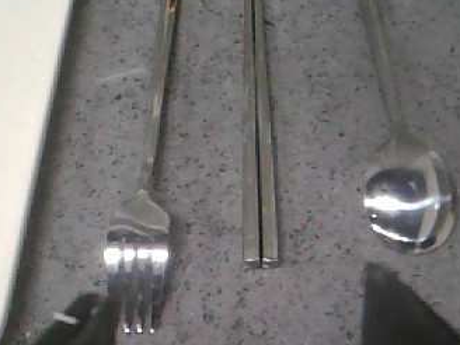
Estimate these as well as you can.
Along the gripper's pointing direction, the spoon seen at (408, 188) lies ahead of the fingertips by 6.5 inches.
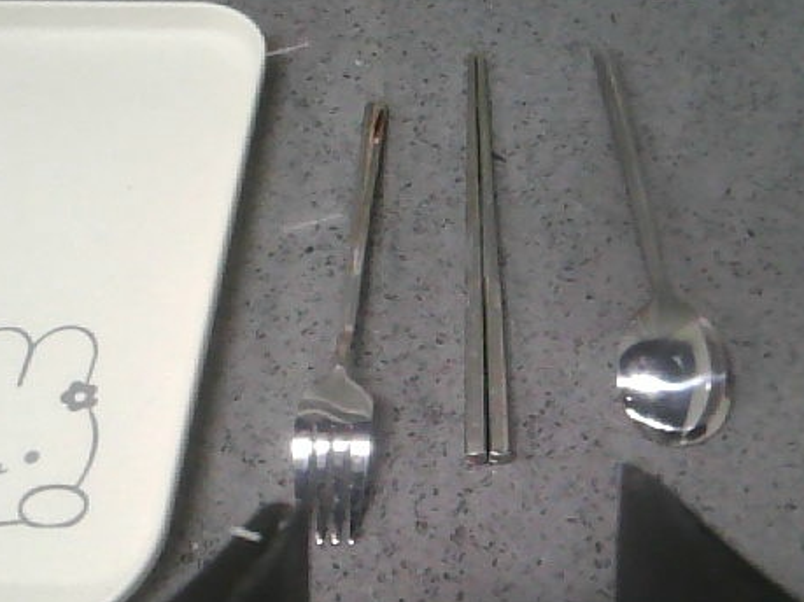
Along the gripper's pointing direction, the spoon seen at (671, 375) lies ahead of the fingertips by 6.4 inches.
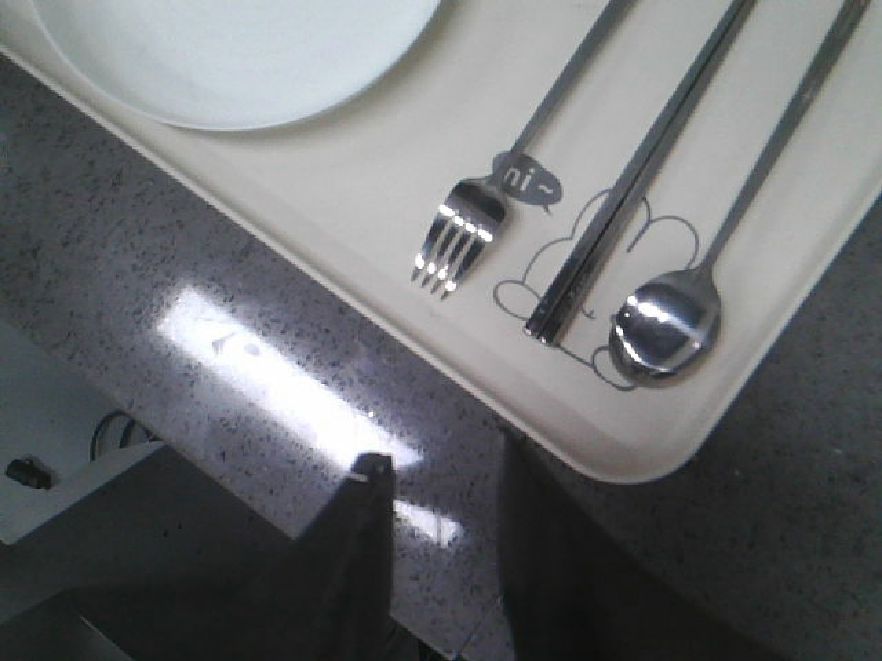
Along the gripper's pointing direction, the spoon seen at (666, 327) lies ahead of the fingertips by 5.8 inches.
